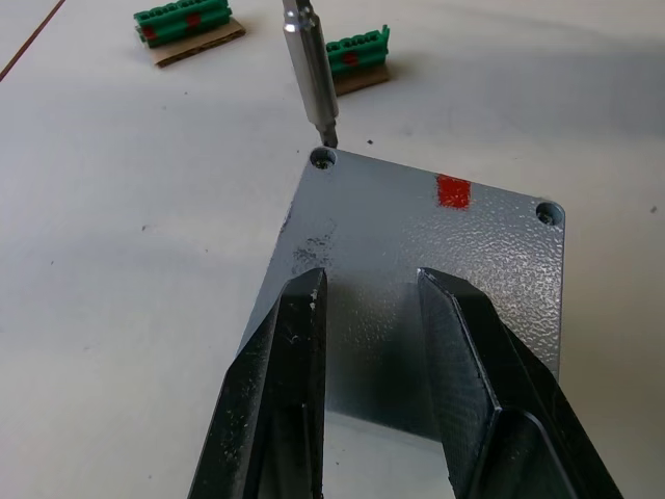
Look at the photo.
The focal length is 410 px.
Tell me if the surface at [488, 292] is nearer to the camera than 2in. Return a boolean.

False

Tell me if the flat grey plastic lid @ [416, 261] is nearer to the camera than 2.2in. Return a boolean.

False

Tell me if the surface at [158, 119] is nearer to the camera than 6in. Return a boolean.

False

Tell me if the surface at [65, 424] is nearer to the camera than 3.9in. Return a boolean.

False

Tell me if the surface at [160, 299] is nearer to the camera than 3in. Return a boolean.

False

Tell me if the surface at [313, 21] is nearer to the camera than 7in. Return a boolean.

True

